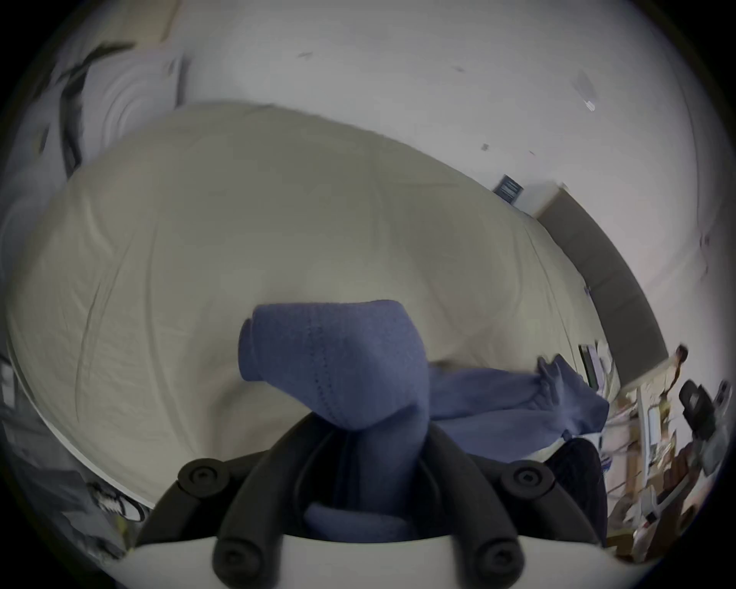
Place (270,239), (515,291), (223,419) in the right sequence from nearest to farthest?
1. (223,419)
2. (270,239)
3. (515,291)

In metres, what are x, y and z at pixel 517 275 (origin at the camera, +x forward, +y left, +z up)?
(0.474, -0.383, 0.052)

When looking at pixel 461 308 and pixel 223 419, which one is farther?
pixel 461 308

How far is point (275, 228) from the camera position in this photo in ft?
0.965

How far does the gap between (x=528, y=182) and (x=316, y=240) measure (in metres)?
1.451

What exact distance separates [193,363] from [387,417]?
203 millimetres

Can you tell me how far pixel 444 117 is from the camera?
2.556ft

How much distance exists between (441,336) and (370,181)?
39.9 cm

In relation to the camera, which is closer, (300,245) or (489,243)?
(300,245)

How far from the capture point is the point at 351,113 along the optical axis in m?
0.773

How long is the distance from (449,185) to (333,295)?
662mm

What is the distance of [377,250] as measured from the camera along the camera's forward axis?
1.098ft

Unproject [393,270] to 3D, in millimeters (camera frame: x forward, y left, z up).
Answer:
(320, -37, 37)

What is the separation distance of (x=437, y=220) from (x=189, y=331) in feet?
1.634

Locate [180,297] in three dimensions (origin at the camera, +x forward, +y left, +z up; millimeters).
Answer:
(189, 216, -2)

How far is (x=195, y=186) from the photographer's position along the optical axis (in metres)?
0.295

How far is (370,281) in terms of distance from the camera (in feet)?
0.963

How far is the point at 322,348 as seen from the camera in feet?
0.226

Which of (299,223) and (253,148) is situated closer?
(299,223)

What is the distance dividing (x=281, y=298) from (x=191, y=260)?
0.139 meters

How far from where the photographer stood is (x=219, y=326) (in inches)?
7.51

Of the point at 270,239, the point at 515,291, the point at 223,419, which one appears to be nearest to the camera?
the point at 223,419

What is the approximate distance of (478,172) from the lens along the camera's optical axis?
1.015 metres
